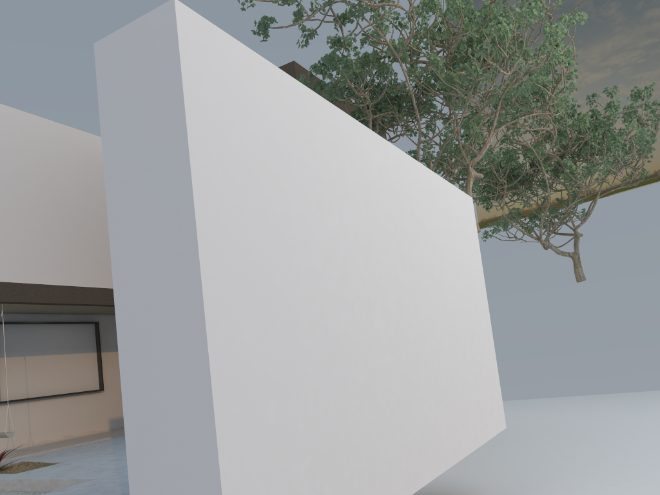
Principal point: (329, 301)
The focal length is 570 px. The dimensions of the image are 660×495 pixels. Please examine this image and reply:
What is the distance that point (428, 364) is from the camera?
4.06 meters

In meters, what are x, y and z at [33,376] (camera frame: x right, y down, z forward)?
(-4.92, 1.24, 9.45)

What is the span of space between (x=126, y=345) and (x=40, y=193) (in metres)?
9.13

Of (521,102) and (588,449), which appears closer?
(588,449)

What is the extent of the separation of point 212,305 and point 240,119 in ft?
2.93

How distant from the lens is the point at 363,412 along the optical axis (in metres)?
3.09

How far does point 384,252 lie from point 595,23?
1809cm

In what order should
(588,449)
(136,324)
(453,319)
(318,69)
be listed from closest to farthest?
(136,324)
(453,319)
(588,449)
(318,69)

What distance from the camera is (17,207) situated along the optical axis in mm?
9680

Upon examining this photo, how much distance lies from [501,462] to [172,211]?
6082mm

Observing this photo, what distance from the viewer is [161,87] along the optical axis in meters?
2.27

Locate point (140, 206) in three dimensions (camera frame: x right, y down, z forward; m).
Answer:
(-0.77, -0.38, 2.31)

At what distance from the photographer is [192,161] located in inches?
86.4

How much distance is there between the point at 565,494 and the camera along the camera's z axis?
538cm

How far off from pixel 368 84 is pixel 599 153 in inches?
321

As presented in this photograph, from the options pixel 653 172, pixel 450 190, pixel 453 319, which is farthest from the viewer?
pixel 653 172

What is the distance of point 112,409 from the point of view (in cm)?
1070

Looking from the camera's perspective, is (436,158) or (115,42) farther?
(436,158)

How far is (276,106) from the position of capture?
2800mm

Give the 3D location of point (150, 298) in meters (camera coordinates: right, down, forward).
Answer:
(-0.71, -0.01, 2.26)

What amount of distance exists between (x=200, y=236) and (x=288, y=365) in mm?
718

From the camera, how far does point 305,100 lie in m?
3.07

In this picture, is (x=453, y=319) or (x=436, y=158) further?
(x=436, y=158)
